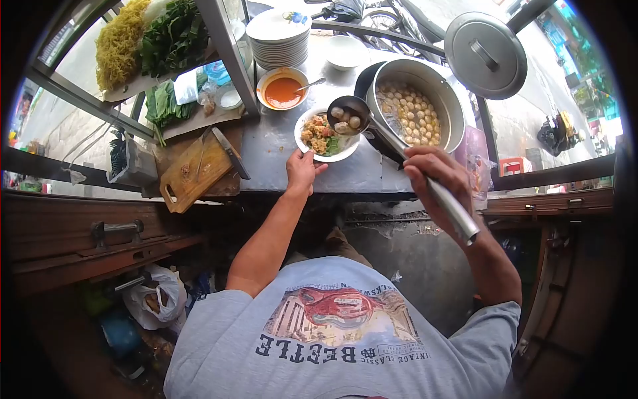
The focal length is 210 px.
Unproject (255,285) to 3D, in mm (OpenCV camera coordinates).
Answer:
(-119, 176, 355)

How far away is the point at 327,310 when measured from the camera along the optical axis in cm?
30.1

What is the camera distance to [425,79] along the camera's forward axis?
61.3 cm

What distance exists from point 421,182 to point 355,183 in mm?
353

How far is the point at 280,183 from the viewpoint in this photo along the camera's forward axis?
57.3cm

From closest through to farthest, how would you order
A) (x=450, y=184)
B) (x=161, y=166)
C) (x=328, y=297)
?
(x=450, y=184)
(x=328, y=297)
(x=161, y=166)

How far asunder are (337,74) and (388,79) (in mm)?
220

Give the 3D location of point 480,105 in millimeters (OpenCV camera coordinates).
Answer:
(645, -351, 554)

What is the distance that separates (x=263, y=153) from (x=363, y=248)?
3.854 ft

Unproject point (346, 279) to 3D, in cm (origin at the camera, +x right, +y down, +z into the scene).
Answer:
(6.7, 19.3, 43.6)

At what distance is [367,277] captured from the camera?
0.439m

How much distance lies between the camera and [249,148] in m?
0.569

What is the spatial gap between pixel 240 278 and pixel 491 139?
887mm

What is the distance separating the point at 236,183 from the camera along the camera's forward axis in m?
0.551

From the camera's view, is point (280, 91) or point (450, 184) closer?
point (450, 184)

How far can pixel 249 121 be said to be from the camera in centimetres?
57.7

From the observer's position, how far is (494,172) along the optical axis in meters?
0.641

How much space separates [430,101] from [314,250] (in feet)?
3.289

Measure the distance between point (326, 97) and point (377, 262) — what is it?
1309 millimetres

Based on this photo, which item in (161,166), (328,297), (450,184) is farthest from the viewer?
(161,166)

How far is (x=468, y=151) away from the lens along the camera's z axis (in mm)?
518

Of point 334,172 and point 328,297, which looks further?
point 334,172
